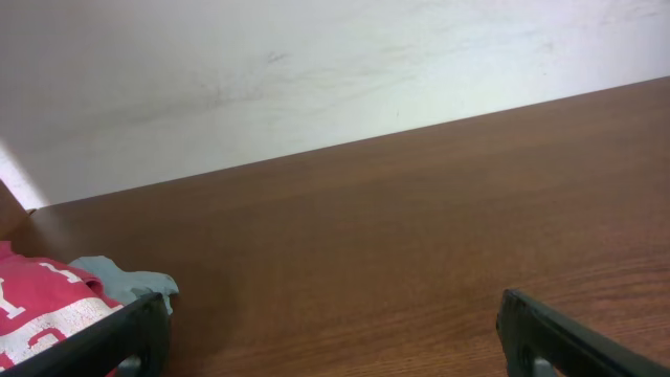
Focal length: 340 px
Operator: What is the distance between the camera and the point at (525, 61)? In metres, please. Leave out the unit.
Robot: 0.577
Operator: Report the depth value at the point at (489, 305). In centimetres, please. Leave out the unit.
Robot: 27.8
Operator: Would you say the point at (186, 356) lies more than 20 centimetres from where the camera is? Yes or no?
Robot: Yes
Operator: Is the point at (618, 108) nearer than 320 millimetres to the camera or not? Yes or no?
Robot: No
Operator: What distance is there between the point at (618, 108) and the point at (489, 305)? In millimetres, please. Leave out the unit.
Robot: 473
